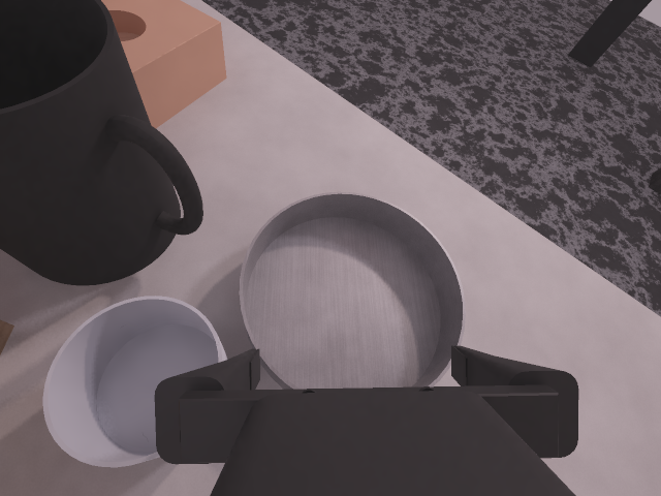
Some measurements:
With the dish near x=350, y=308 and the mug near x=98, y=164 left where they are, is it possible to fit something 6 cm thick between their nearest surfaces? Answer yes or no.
no
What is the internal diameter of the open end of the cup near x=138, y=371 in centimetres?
roughly 6 cm
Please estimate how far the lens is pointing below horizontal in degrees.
roughly 60°
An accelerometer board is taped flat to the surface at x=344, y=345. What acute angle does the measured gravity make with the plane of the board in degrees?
roughly 90°
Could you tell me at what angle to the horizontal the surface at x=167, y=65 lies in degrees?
roughly 90°
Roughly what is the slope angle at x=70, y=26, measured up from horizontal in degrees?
roughly 90°
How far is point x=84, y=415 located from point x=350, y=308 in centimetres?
roughly 15 cm
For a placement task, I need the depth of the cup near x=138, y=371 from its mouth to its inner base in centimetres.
roughly 4 cm
